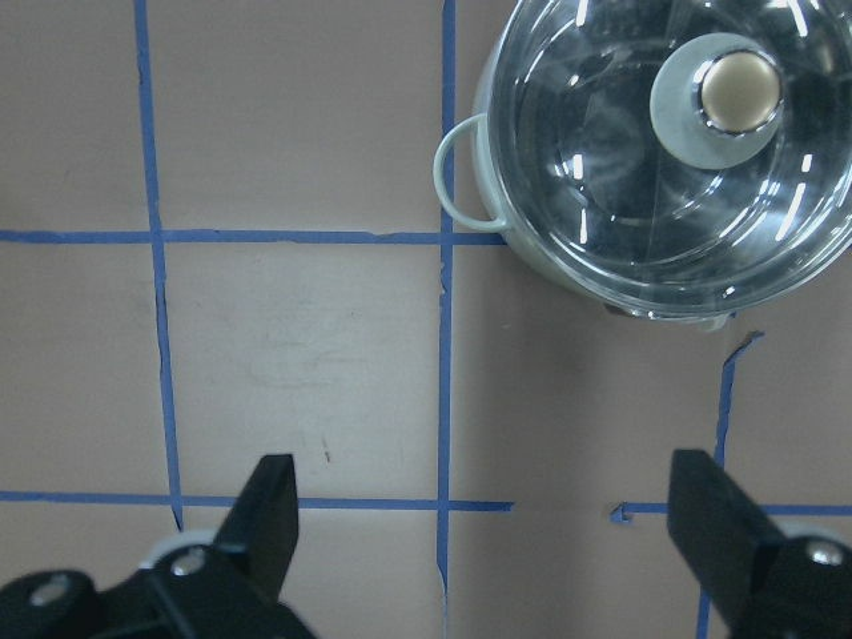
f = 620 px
With respect to the gripper, is the lid located at [670, 136] located on the left or on the right? Tell me briefly. Answer: right
Question for the scene: gripper goes 38 centimeters ahead in its facing direction — is the lid located at [670, 136] still beyond it? (yes/no) Answer: No
What vertical offset, in the gripper frame, lies between the lid located at [670, 136] and the gripper's approach axis, in cm? No need to be exact. Tell me briefly. Answer: 10 centimeters up in the tool frame.
